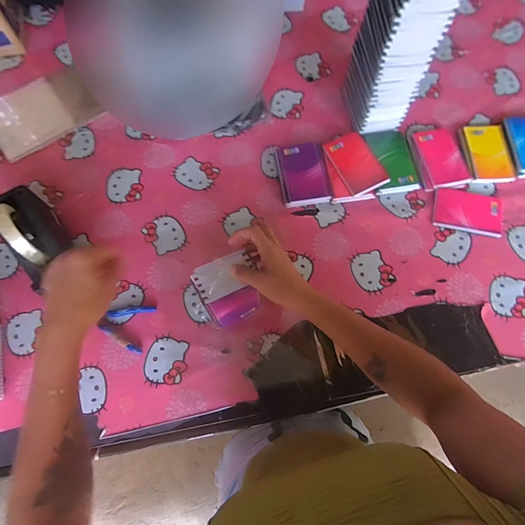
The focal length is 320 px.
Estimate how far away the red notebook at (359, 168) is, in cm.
64.3
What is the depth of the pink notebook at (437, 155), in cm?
66.4
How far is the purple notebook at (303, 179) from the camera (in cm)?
64.5
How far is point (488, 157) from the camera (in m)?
0.66
